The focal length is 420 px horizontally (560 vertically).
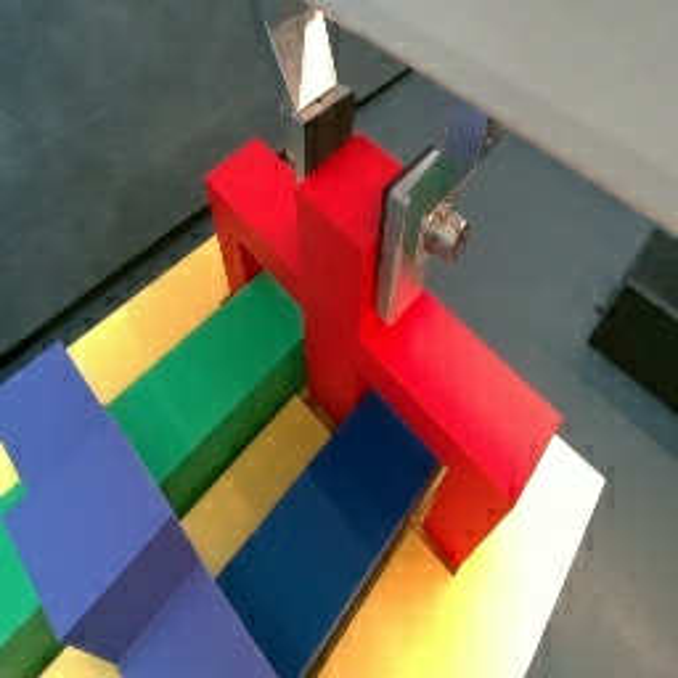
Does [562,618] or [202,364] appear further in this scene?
[562,618]

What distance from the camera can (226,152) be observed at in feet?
1.134

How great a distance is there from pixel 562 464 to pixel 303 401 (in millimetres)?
131

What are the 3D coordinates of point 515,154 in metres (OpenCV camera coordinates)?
(0.185, -0.141, 0.414)

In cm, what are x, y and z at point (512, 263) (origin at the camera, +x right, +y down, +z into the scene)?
(15.0, -4.9, 34.1)

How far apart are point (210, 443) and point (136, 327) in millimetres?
84

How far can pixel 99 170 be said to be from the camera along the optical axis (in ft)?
0.955

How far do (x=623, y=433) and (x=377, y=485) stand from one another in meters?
0.211

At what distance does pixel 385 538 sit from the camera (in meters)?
0.150

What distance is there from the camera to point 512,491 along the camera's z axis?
123mm

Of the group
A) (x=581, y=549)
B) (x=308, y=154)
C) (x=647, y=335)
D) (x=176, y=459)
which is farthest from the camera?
(x=647, y=335)

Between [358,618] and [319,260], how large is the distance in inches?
4.23

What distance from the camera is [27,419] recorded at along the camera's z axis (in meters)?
0.149

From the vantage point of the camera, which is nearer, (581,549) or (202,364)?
(202,364)

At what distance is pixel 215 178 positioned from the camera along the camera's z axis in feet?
0.584

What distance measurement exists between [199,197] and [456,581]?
279mm

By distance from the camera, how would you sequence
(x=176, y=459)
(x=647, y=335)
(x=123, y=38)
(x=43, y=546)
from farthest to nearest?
(x=123, y=38)
(x=647, y=335)
(x=176, y=459)
(x=43, y=546)

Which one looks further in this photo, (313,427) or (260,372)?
(313,427)

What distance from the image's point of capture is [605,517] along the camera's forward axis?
0.804 feet

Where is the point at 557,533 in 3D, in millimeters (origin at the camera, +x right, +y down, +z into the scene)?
(101, 64, 184)

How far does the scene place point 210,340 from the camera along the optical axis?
0.187m

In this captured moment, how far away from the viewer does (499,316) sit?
31.4cm

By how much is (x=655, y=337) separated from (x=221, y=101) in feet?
1.133
